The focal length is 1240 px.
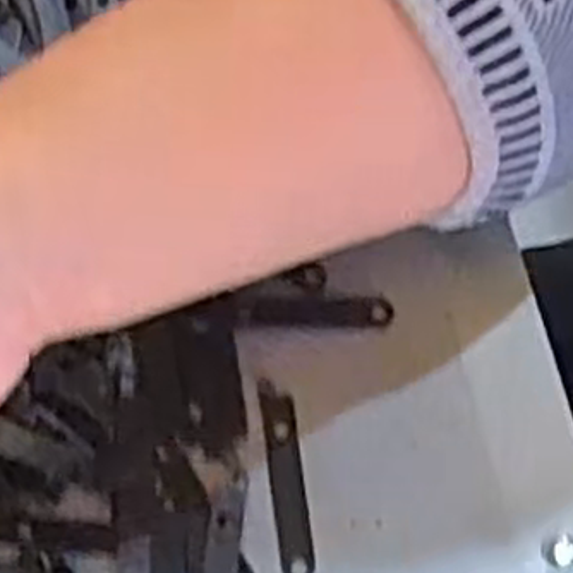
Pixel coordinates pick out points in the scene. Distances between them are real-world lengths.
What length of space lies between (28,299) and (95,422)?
0.254ft

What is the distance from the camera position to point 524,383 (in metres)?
0.322

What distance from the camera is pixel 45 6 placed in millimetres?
380

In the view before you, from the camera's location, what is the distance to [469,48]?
286 millimetres

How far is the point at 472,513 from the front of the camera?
315 mm

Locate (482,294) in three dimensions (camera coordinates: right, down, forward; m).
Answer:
(0.054, 0.002, 0.335)

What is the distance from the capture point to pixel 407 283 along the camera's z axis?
0.338 m

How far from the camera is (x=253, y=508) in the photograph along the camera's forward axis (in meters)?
0.322

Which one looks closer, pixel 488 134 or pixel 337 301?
pixel 488 134

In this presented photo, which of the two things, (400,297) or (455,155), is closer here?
(455,155)

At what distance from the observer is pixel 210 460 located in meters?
0.328

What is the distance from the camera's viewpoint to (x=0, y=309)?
10.23 inches

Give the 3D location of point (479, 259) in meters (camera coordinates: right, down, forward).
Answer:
(0.053, -0.007, 0.338)

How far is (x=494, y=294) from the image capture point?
334 mm

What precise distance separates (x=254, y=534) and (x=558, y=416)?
0.280ft

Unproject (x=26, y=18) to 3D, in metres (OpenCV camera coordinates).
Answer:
(-0.076, -0.079, 0.379)

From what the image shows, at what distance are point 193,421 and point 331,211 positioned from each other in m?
0.073

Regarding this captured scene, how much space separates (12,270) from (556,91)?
0.135 metres

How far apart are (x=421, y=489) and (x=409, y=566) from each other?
0.80 inches

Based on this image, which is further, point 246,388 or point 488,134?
point 246,388
